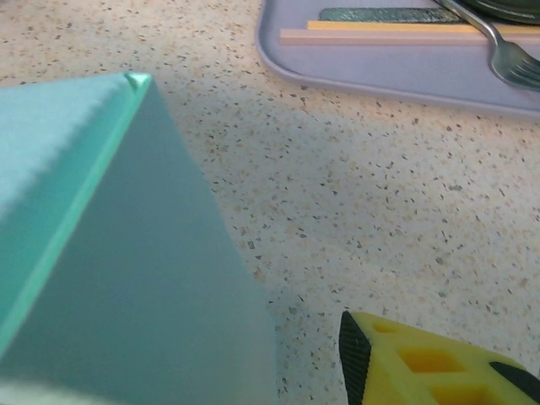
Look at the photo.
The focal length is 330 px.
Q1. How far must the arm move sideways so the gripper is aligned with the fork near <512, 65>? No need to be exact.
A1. 15 centimeters to the right.

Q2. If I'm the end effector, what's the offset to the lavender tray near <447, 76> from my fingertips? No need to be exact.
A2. 11 centimeters to the right, 5 centimeters up, 15 centimeters forward.

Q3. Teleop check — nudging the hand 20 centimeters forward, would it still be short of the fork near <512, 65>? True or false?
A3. False.

